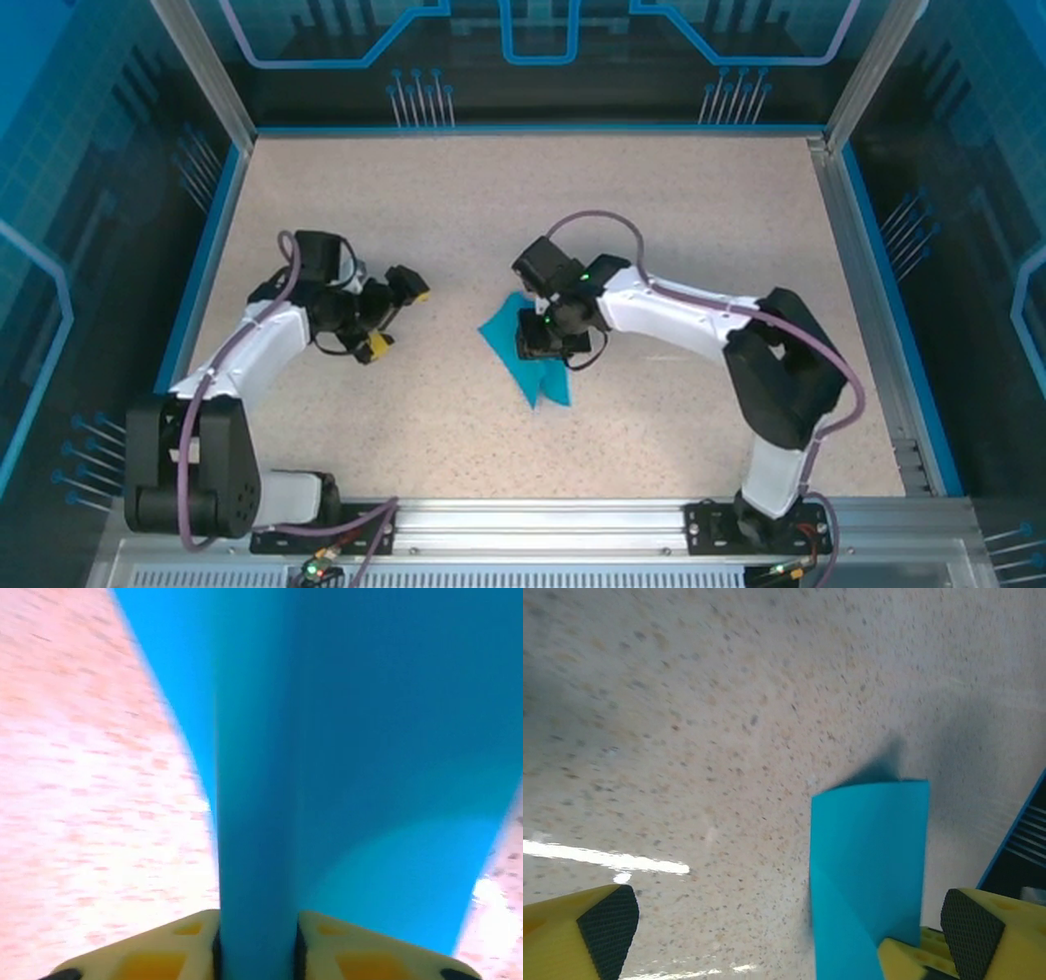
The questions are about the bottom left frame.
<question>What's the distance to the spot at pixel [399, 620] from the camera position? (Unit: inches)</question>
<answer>The depth is 4.4 inches.</answer>
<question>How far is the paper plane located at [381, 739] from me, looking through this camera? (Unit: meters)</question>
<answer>The depth is 0.124 meters.</answer>
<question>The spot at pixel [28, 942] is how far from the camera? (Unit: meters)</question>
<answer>Roughly 0.222 meters.</answer>
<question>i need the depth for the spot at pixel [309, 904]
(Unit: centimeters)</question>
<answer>It's roughly 14.9 centimeters from the lens.</answer>
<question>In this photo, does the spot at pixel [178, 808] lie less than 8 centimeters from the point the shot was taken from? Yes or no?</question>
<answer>no</answer>
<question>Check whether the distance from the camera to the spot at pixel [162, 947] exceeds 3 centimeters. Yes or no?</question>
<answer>yes</answer>
